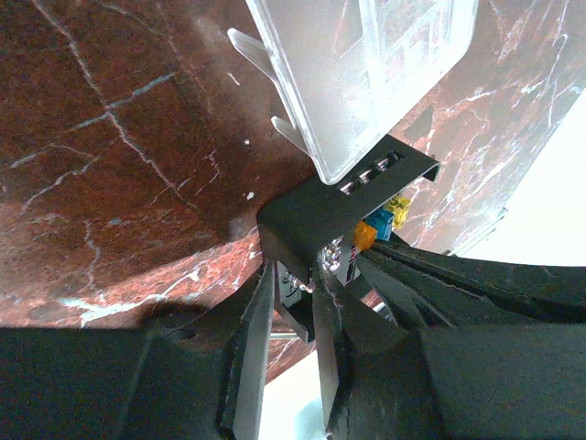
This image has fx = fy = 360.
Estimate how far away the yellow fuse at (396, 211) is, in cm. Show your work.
Physical span: about 1.1 cm
Edge pixels: (385, 208), (406, 215)
Span in pixels = sqrt((406 - 385)^2 + (215 - 208)^2) = 22 px
Depth = focal length * physical span / span in pixels = 360 * 1.1 / 22 = 18.0 cm
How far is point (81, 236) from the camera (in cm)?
10.1
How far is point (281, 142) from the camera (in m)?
0.135
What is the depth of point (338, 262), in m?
0.169
